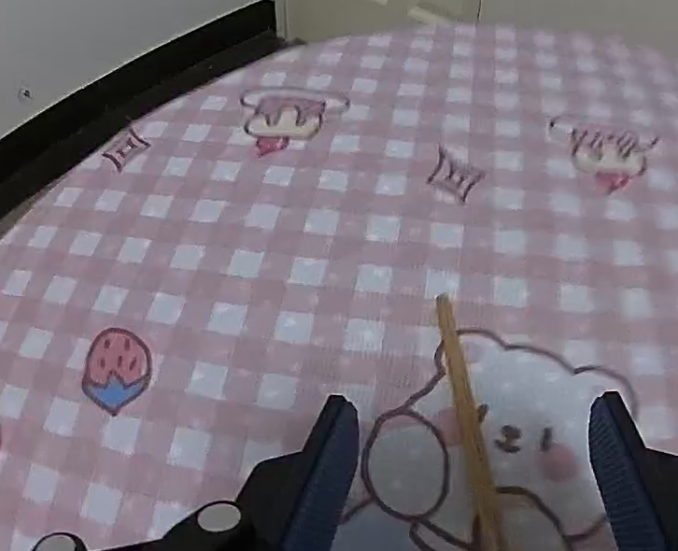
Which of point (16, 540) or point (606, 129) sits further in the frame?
point (606, 129)

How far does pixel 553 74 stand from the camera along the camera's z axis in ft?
0.931

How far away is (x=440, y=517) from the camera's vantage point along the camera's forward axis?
14.9 cm

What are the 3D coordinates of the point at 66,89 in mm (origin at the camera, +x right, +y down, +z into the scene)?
(-739, -467, 1347)

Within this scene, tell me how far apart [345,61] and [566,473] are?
0.234 meters

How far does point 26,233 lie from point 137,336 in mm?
85

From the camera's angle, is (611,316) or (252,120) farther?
(252,120)

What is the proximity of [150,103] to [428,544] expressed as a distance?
1537mm

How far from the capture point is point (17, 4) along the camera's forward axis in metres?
1.104

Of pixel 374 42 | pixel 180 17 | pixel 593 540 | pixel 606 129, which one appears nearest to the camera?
pixel 593 540

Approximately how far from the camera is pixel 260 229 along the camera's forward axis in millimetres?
221

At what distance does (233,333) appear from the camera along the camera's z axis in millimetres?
192

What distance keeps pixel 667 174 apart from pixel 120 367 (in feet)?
0.792

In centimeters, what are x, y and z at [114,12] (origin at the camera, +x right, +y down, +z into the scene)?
(-61.5, -65.4, 131.0)

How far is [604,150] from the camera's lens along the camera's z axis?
0.242m

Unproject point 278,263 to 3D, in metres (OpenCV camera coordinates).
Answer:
(-0.022, -0.004, 0.210)

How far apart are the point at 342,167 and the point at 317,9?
4.749ft

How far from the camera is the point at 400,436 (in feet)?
0.544

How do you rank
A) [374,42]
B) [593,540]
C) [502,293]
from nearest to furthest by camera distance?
1. [593,540]
2. [502,293]
3. [374,42]

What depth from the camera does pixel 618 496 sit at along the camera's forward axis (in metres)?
0.090

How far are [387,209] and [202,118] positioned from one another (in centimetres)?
11.0

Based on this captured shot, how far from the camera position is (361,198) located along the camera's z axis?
22.9cm

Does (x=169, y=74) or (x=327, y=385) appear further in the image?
(x=169, y=74)
